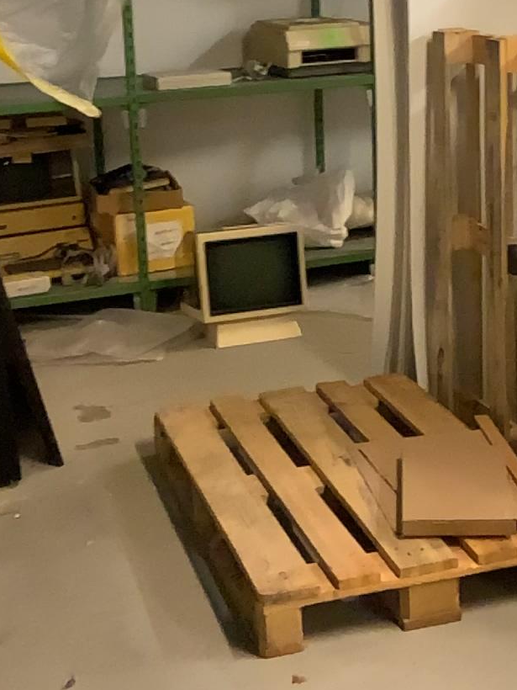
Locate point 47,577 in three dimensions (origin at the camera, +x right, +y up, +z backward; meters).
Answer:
(-0.50, -0.55, -3.33)

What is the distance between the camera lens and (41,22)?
4921mm

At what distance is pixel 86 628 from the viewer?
309 centimetres

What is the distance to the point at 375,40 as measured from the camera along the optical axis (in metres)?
3.93

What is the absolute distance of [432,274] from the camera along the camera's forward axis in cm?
414

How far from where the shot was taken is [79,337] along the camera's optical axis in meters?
4.99

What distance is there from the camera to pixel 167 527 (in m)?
3.55

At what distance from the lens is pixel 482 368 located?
12.9 ft

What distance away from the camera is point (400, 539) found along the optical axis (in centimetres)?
310

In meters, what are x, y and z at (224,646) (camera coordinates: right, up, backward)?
(-0.07, -0.64, -2.97)

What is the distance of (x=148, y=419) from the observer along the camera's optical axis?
4.16 m

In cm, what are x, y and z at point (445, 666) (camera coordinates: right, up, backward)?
(39, -66, -284)
